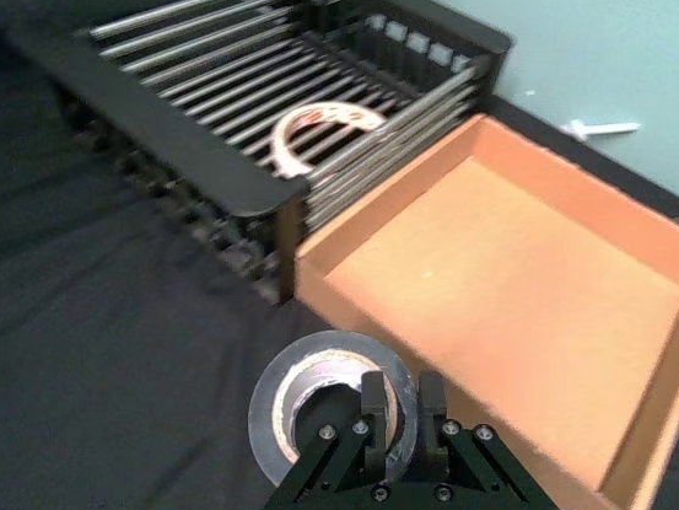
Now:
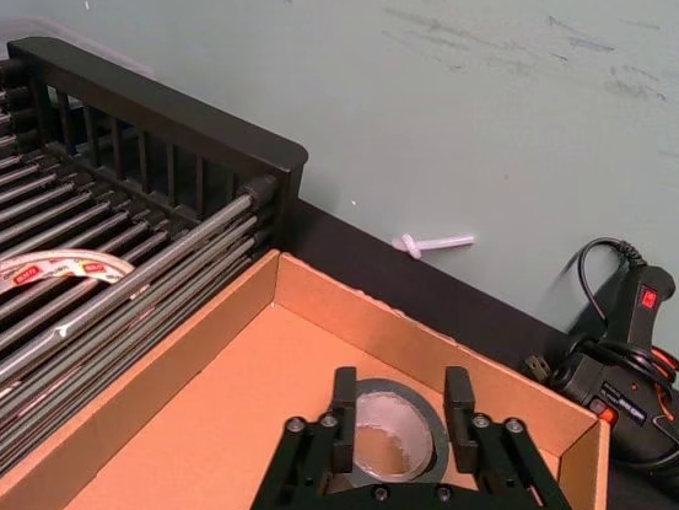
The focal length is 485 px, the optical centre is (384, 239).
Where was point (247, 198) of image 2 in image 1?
[471, 70]
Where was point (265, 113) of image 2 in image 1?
[466, 12]
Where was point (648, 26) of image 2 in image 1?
out of view
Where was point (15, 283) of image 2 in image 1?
[307, 122]
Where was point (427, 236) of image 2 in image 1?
[595, 122]
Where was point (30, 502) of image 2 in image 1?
[349, 234]
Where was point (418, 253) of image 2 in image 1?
[582, 137]
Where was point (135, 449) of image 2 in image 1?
[390, 229]
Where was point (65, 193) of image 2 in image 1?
[322, 68]
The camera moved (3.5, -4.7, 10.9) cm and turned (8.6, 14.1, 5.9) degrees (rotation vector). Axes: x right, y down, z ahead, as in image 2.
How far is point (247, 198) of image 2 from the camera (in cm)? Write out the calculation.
Same point in image 1: (471, 70)
Lens distortion: small
With the camera's turn undone = (471, 70) rotated by (-8.6, -14.1, -5.9) degrees = (336, 148)
Disparity in x = 336 - 247 = 89 px
Pixels from centre = 336 - 384 = -48 px
Depth = (focal length × move right - pixels from centre × move ahead) / disparity = (485 × 3.5 - (-48) × 10.9) / 89 = (1697.5 - (-523.2)) / 89 = 2220.7 / 89 = 25.0 cm
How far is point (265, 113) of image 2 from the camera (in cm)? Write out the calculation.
Same point in image 1: (466, 12)
Lens distortion: small
With the camera's turn undone = (466, 12) rotated by (-8.6, -14.1, -5.9) degrees = (326, 96)
Disparity in x = 326 - 265 = 61 px
Pixels from centre = 326 - 384 = -58 px
Depth = (focal length × move right - pixels from centre × move ahead) / disparity = (485 × 3.5 - (-58) × 10.9) / 61 = (1697.5 - (-632.2)) / 61 = 2329.7 / 61 = 38.2 cm
